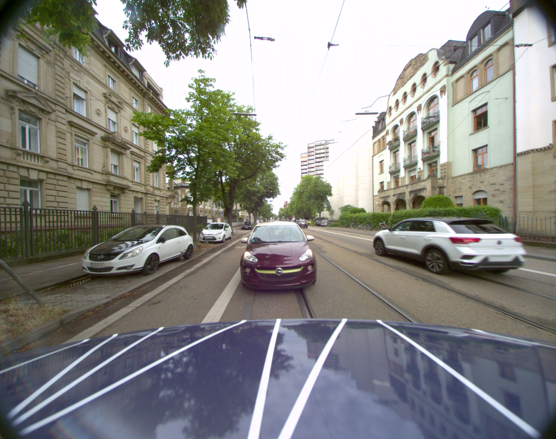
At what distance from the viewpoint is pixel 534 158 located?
1303cm

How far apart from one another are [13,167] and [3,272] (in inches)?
350

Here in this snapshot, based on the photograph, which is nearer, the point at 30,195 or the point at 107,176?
the point at 30,195

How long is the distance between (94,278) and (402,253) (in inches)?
354

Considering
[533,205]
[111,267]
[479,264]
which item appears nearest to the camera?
[479,264]

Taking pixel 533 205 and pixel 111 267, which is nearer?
pixel 111 267

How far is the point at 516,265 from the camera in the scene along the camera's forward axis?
11.4 feet

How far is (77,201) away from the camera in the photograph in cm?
1457

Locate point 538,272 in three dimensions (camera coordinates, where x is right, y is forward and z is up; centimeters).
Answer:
(450, 339, -87)

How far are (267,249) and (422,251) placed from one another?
4.37 meters

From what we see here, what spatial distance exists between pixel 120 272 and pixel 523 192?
22961 mm

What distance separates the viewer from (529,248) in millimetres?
3526

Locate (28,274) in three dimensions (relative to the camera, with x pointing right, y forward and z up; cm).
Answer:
(-775, 603, -163)

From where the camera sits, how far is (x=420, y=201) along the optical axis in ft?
74.2

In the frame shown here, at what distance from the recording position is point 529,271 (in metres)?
3.39

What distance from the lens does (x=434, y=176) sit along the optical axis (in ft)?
62.6

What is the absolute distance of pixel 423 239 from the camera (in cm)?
556

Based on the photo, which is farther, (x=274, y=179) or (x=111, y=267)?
(x=274, y=179)

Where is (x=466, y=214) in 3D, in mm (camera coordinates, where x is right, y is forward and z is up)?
(13229, 13782, 520)

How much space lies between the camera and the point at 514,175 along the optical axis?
46.2 ft

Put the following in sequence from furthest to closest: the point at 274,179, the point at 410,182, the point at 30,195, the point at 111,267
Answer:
the point at 274,179 > the point at 410,182 > the point at 30,195 > the point at 111,267

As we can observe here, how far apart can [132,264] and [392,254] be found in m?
8.06

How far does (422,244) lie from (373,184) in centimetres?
3214
